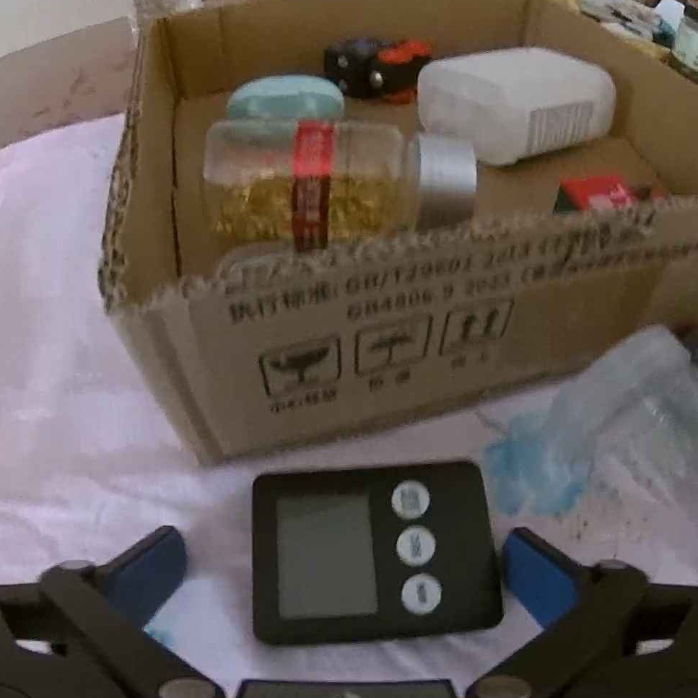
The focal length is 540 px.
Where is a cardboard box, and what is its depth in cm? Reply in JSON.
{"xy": [373, 333], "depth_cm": 12.9}
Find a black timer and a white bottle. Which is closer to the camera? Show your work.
Black timer: at (389, 551), depth ≈ 14.4 cm
White bottle: at (517, 105), depth ≈ 19.2 cm
Comparison: 14.4 < 19.2
Closer to the camera: black timer
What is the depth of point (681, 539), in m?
0.15
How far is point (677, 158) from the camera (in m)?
0.21
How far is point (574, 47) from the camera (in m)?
0.25
